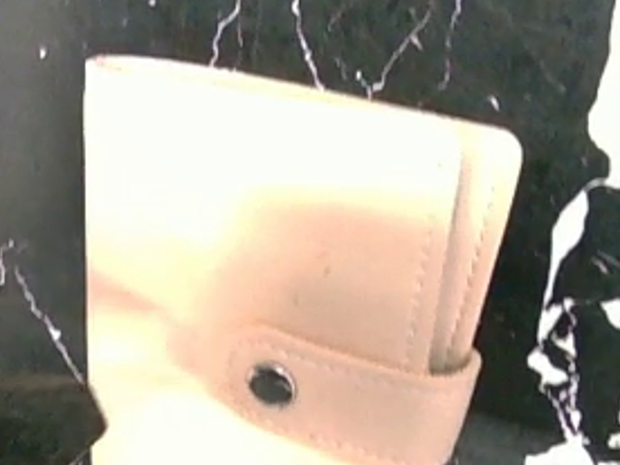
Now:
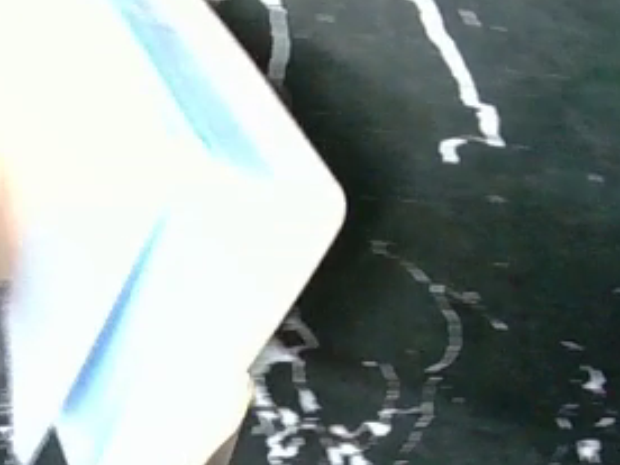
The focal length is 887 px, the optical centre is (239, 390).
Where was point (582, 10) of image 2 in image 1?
out of view
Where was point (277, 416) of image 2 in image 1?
out of view
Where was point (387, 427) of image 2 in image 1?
out of view
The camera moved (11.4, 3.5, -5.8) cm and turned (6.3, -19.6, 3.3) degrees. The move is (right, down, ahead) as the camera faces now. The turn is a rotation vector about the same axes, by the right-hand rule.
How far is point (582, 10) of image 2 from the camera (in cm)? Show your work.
Same point in image 1: out of view, so can't triangulate
Estimated depth ≈ 12.7 cm
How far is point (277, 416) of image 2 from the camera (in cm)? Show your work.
Same point in image 1: out of view, so can't triangulate
Estimated depth ≈ 20.5 cm
